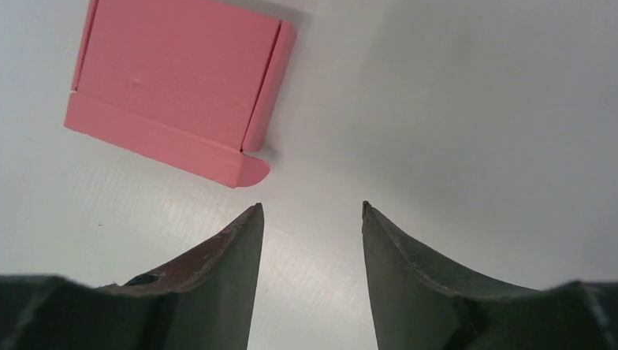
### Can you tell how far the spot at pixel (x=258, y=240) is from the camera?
About 14.2 centimeters

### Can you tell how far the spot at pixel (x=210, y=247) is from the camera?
About 9.6 centimeters

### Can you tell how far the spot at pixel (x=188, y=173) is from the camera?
About 24.5 centimeters

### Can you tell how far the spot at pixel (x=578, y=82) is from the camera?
About 19.8 centimeters

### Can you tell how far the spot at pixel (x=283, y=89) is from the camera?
About 22.7 centimeters

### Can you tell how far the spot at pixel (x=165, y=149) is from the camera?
About 21.6 centimeters

